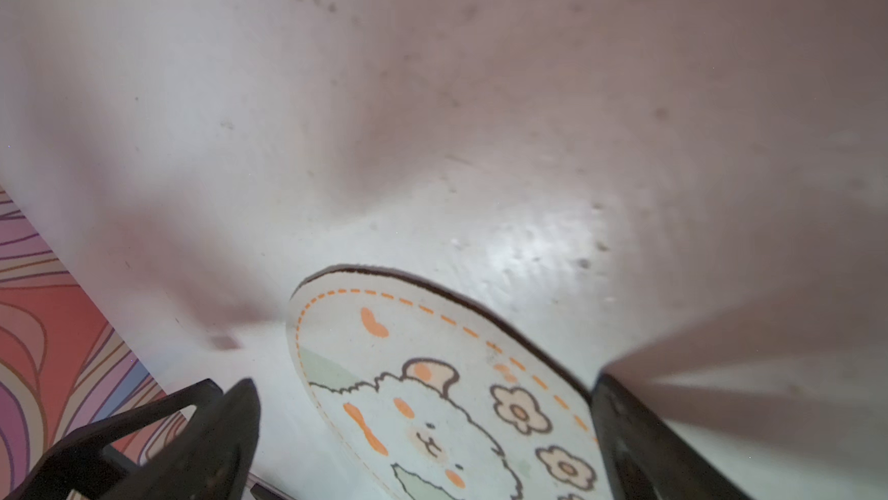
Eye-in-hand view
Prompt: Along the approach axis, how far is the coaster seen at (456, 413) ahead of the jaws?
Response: About 28 mm

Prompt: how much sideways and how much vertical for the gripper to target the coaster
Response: 9 mm right / 48 mm down

